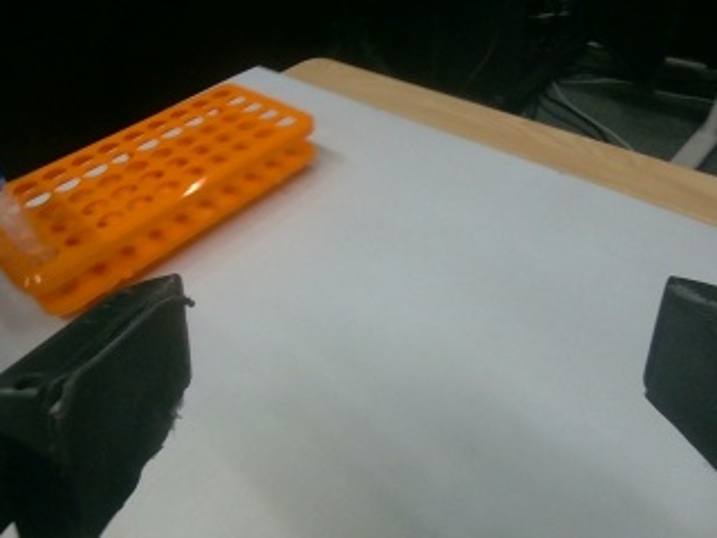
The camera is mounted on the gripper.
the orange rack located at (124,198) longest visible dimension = 24.1 centimetres
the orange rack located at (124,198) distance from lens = 34.0 centimetres
